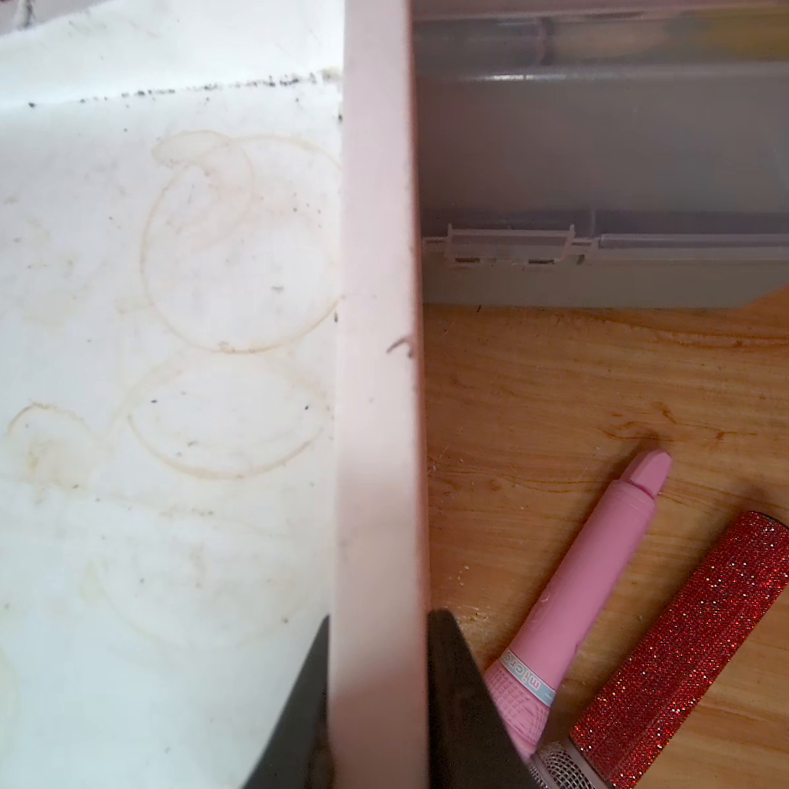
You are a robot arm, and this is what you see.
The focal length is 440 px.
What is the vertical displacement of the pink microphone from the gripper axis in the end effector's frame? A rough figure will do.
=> down by 0.19 m
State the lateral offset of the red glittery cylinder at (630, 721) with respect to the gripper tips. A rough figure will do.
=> right by 0.14 m
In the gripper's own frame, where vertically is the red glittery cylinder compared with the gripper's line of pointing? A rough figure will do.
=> down by 0.20 m
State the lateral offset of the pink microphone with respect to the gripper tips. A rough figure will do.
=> right by 0.08 m
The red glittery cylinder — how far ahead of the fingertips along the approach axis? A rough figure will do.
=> 0.09 m
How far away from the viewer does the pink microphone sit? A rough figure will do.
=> 0.28 m
